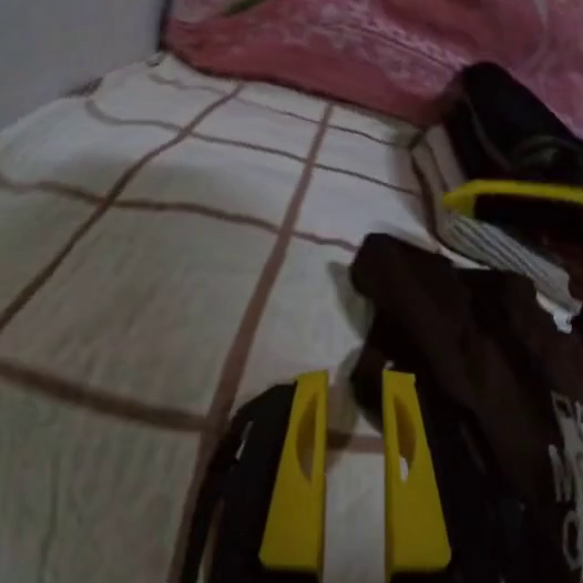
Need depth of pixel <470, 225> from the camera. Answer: Roughly 39cm from the viewpoint.
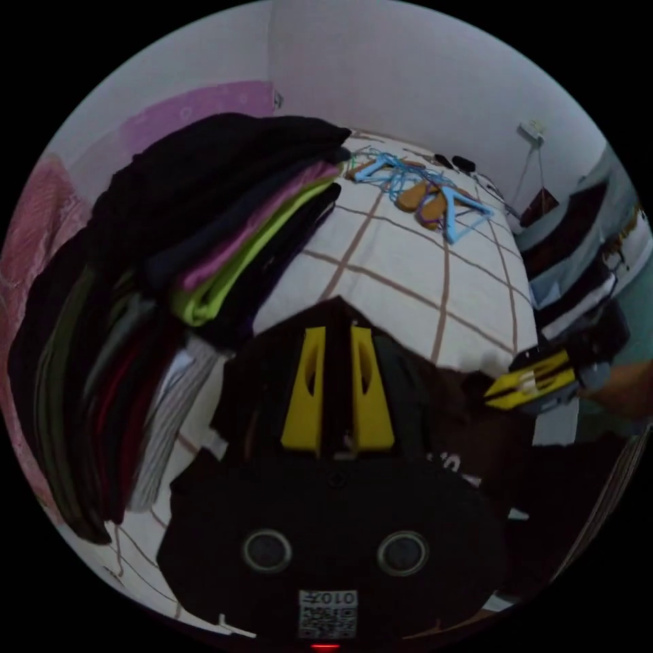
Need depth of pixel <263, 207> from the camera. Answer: Roughly 20cm from the viewpoint.
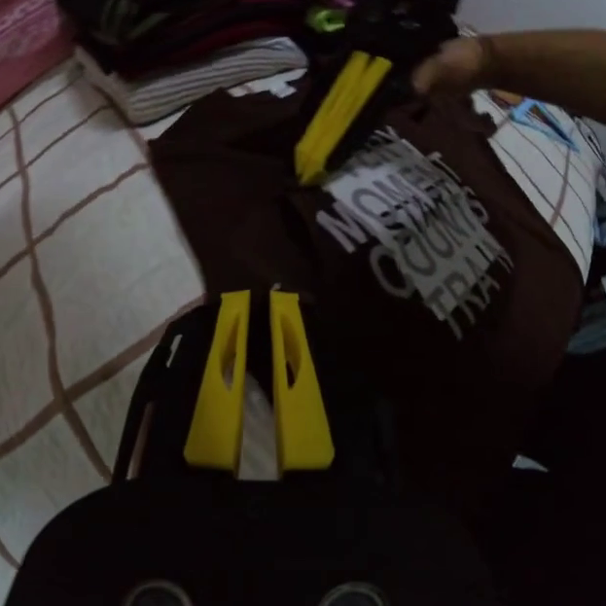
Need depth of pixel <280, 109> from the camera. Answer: Roughly 35cm from the viewpoint.
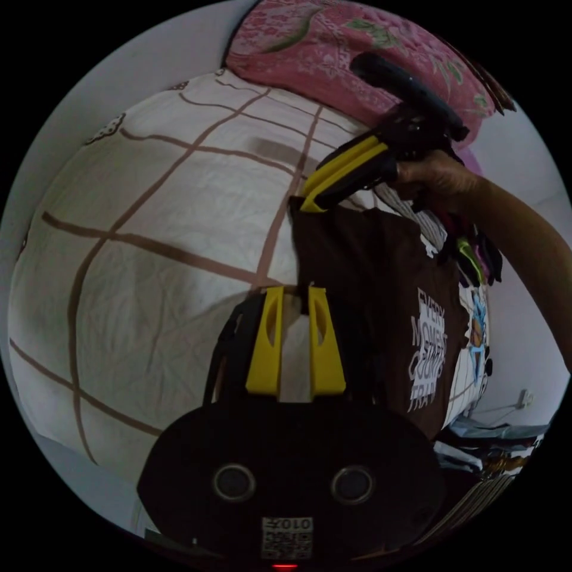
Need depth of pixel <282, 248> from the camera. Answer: Roughly 22cm from the viewpoint.
